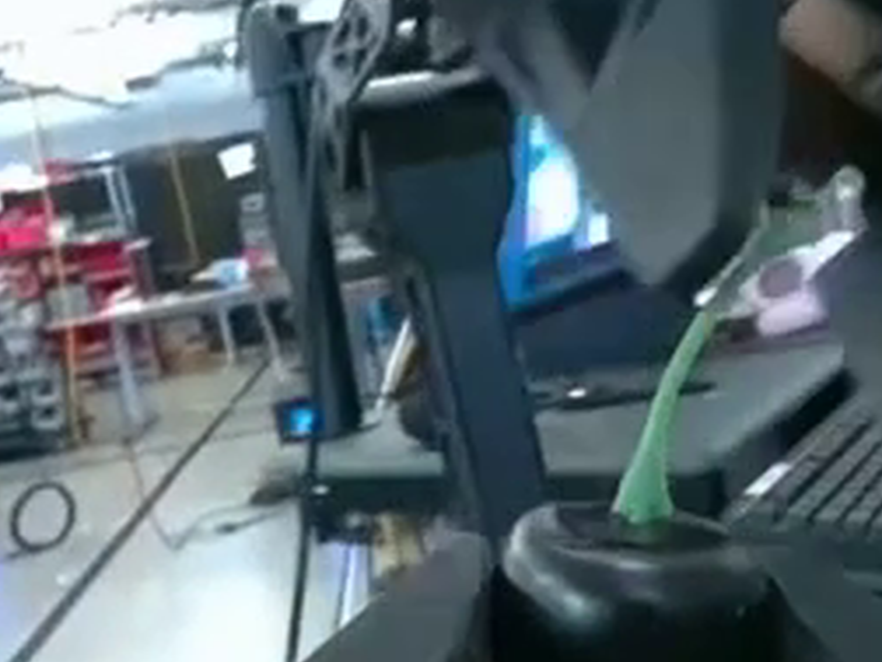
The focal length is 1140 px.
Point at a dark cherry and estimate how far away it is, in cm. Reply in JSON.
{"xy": [621, 642], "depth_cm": 8.7}
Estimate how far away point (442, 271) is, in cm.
50.6
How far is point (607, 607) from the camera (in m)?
0.087
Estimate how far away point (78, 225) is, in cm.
488.2
